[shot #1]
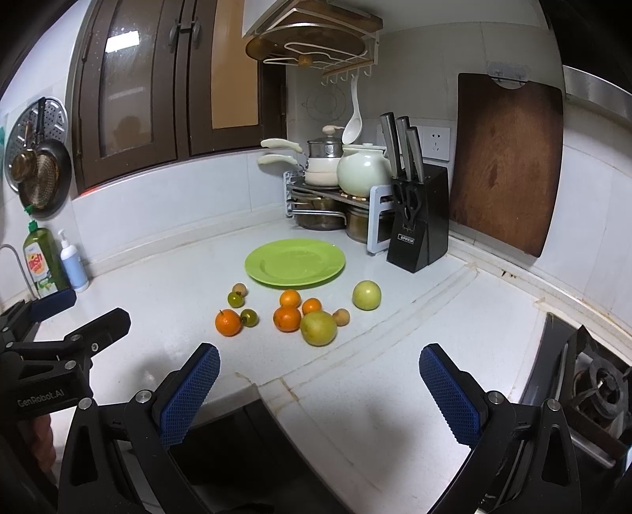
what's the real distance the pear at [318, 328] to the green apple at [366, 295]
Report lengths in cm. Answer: 11.0
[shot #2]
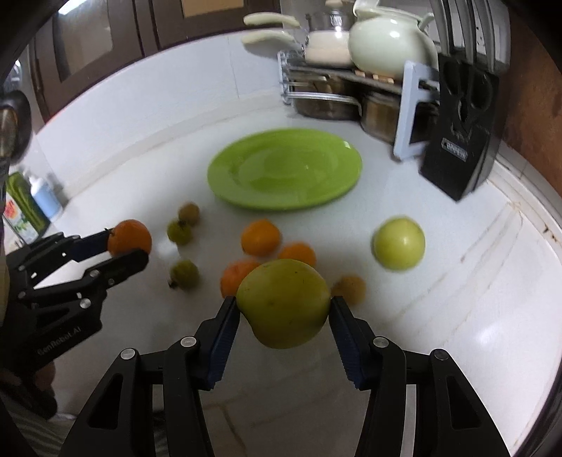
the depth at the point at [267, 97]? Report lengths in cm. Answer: 50.2
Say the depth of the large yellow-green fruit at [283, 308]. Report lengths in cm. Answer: 9.5
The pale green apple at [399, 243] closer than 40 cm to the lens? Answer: Yes.
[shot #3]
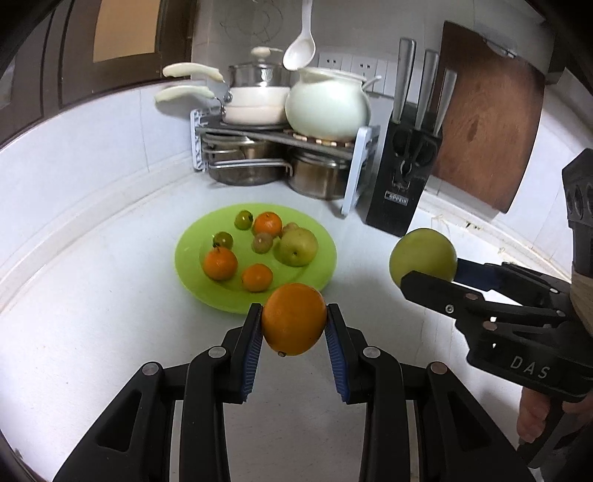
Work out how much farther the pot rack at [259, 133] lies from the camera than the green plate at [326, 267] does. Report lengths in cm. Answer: 9.7
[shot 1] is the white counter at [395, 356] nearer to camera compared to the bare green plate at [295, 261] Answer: Yes.
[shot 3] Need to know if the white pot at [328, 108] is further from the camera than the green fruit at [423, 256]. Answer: Yes.
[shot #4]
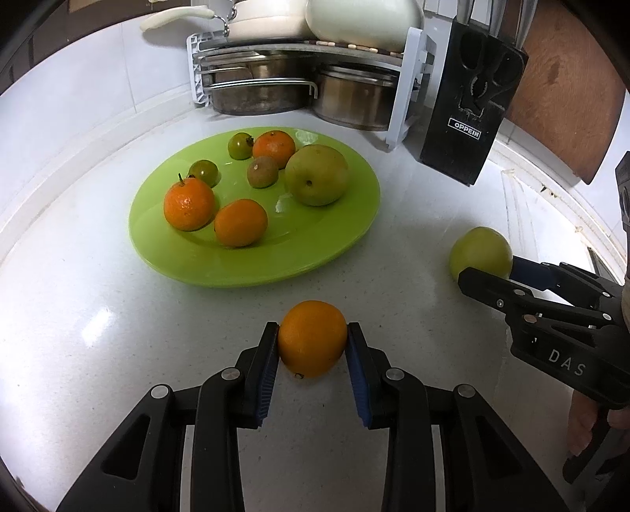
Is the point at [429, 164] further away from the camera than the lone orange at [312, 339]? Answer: Yes.
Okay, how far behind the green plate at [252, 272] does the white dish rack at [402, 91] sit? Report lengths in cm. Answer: 6.1
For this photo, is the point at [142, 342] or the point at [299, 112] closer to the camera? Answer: point at [142, 342]
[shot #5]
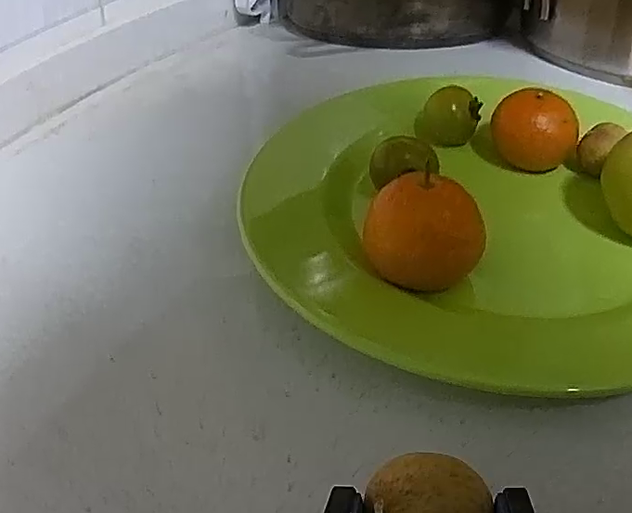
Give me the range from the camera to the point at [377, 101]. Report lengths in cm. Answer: 29.2
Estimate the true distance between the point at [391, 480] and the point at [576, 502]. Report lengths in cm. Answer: 6.2
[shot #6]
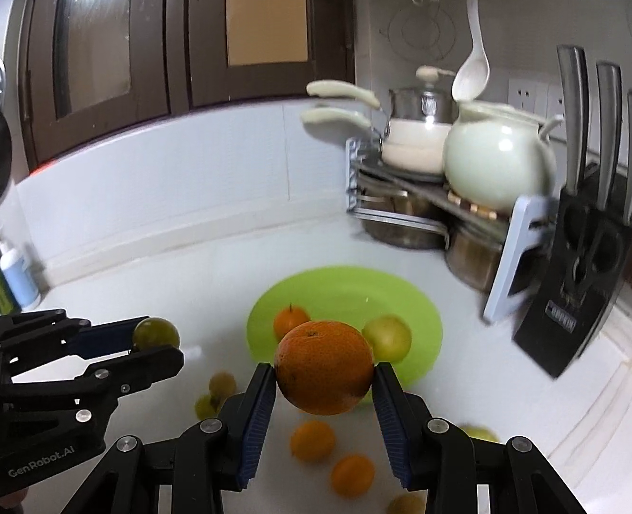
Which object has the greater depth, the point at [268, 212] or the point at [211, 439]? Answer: point at [268, 212]
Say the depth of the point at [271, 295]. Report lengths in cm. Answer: 36.9
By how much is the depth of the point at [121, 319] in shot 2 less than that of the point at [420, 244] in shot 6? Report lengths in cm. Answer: 31.2
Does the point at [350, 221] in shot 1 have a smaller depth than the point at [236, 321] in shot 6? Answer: No.
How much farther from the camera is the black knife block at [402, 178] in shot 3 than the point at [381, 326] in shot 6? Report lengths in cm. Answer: 6.6
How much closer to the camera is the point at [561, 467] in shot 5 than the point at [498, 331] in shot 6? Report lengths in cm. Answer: 17.2
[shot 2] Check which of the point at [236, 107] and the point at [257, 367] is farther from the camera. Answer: point at [236, 107]
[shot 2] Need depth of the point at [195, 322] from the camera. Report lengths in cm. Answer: 17.1
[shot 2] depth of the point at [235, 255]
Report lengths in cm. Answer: 21.4
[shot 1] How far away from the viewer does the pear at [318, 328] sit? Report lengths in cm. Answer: 31.9
